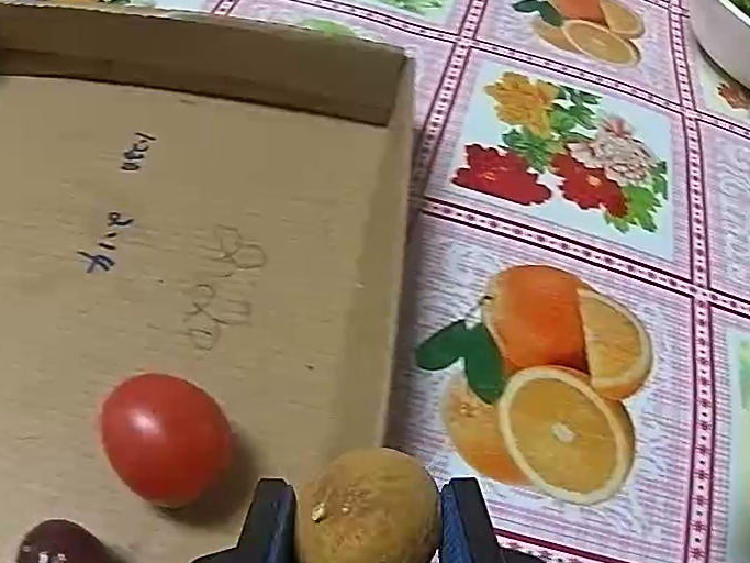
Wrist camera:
Q: Would the cherry tomato near (164, 429) make it through a 2 in-wide passage? Reply YES or NO.
A: YES
Q: Tell me the distance between the camera and the cherry tomato near (164, 429). (in inches) No need to be exact. Digits only.
A: 6
Q: How far from the cherry tomato near (164, 429) is the dull yellow round fruit near (371, 514) (inches)? No need to be exact. Digits only.
A: 3
